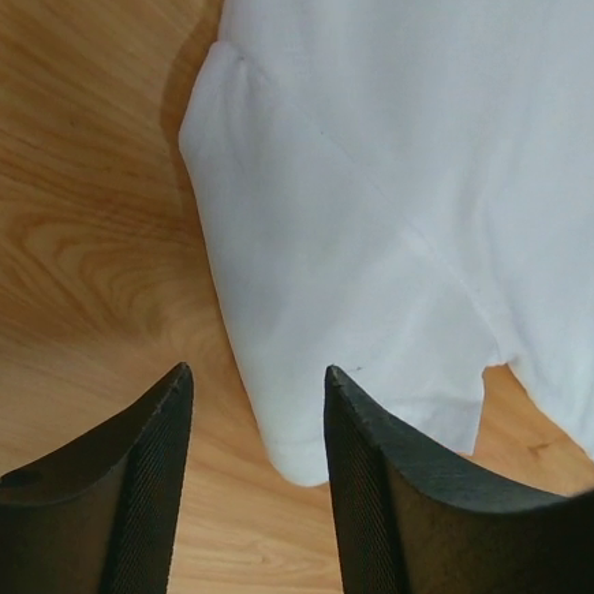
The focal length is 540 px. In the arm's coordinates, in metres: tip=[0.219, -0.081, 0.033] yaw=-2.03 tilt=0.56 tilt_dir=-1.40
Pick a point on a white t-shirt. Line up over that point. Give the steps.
White t-shirt: pixel (429, 183)
Spot straight below the gripper: (217, 333)
Gap right in the picture ≈ 0.078 m
Gap up in the picture ≈ 0.039 m
Picture right, in the arm's axes = (cos(yaw), sin(yaw)) = (cos(-2.03), sin(-2.03)) = (-0.443, -0.896)
Picture up, in the arm's axes = (-sin(yaw), cos(yaw)) = (0.896, -0.443)
Move = gap right · picture right + gap up · picture up = 0.078 · (-0.443, -0.896) + 0.039 · (0.896, -0.443) = (0.000, -0.087) m
Goal = tip + move = (0.219, -0.081) + (0.000, -0.087) = (0.219, -0.168) m
Distance to move = √(0.000² + (-0.087)²) = 0.087 m
Lined up before moving (within 0.02 m)? 0.087 ≥ 0.02, so no
